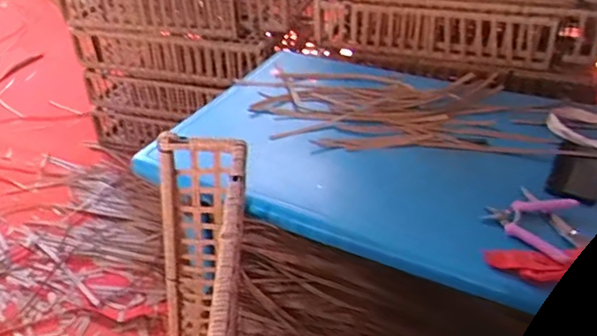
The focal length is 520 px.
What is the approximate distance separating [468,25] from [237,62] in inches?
27.78

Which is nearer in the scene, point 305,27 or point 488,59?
point 488,59

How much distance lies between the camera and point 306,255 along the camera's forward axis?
136.1 centimetres

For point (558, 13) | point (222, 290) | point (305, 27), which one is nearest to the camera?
point (222, 290)

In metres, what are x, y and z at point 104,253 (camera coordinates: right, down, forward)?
(-0.589, 0.259, 1.579)

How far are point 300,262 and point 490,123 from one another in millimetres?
585

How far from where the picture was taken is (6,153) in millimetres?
2084

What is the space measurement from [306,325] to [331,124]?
0.513 m

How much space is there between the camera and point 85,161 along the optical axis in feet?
6.559

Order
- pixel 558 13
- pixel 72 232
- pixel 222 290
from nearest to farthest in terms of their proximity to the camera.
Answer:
pixel 222 290 < pixel 558 13 < pixel 72 232

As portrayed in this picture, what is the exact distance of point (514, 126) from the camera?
3.692 ft

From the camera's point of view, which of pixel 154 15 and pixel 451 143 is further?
pixel 154 15

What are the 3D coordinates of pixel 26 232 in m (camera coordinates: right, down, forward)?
(-0.890, 0.212, 1.696)

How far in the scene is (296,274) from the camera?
135.4 centimetres

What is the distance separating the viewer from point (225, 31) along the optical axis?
1605mm

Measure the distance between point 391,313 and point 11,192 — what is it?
146.9cm

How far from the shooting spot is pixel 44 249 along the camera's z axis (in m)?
1.619

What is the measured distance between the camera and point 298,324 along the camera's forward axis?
50.70 inches

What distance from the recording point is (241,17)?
5.340 feet

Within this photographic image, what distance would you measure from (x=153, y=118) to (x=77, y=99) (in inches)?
25.14

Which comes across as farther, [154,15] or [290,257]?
[154,15]

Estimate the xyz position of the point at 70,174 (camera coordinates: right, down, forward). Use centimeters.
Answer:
(-85.7, 2.5, 195.0)

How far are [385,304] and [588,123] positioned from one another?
1.911ft
